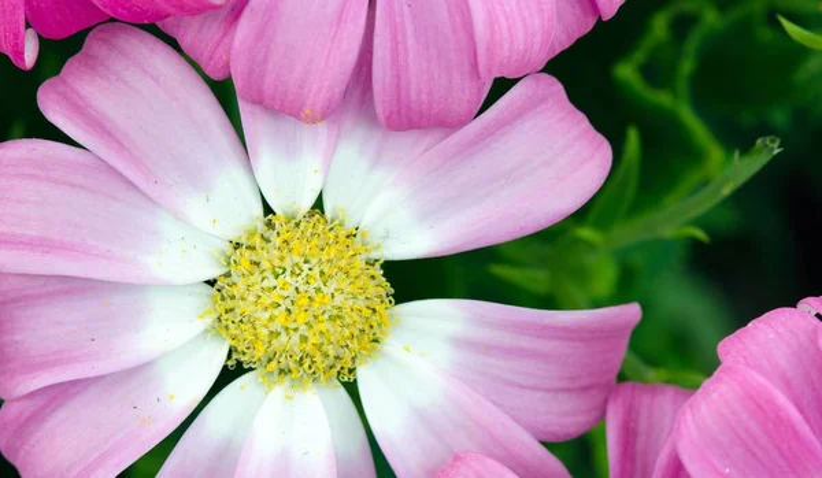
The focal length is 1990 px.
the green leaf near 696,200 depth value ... 16.9 cm
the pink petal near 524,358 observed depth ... 16.7 cm
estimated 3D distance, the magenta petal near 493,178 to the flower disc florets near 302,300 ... 1.9 cm
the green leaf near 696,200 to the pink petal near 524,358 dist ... 2.0 cm
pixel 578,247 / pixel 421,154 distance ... 2.5 cm
